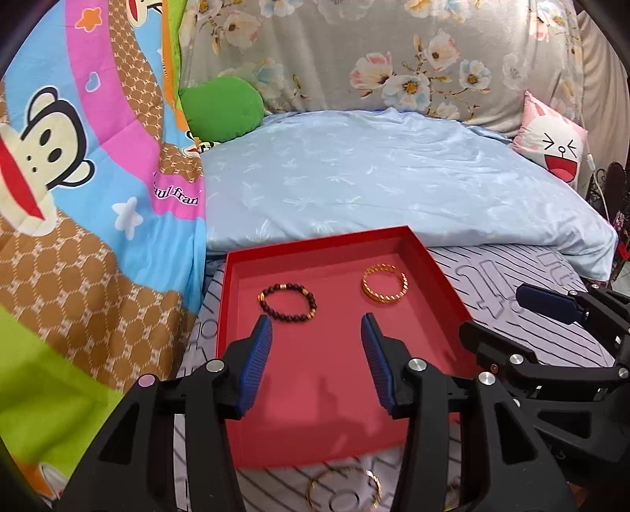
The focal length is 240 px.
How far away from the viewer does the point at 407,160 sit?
513 mm

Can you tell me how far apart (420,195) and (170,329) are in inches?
17.12

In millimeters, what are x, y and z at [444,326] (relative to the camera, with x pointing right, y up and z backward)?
(146, -79, -238)

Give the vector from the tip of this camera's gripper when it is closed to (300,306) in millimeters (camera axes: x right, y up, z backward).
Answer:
(-17, -24, -151)

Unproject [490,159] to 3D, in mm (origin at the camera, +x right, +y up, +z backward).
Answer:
(560, 308, -579)

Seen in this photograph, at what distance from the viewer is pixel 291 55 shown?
0.693 metres

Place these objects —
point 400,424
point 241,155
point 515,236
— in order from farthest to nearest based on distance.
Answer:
1. point 241,155
2. point 515,236
3. point 400,424

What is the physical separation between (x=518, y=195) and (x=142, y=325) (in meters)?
0.750

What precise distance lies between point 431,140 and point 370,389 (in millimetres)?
765

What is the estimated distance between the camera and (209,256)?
341 mm

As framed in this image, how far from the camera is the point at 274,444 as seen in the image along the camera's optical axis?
165mm

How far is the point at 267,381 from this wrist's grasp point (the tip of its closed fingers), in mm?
130

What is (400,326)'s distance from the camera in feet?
0.825

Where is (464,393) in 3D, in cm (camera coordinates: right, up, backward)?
(5.3, -4.8, -6.3)

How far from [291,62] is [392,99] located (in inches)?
17.58

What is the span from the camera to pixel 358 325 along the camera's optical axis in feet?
0.845

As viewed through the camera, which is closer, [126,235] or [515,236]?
[126,235]

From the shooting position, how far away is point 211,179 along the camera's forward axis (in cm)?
47.3

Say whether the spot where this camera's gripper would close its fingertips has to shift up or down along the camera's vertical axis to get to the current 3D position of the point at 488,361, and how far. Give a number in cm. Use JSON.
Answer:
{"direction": "down", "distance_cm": 1.8}

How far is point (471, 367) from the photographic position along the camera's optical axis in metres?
0.188

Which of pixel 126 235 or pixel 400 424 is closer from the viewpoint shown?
pixel 400 424

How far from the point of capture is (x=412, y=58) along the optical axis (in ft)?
2.203

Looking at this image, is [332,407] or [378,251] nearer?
[332,407]

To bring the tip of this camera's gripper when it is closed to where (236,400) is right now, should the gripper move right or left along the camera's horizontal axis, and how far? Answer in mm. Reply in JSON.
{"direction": "left", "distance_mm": 25}

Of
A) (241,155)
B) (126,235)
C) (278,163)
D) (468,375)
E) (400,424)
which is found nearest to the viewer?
(400,424)

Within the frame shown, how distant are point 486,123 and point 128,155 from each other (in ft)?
4.284

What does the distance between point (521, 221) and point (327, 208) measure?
0.379 m
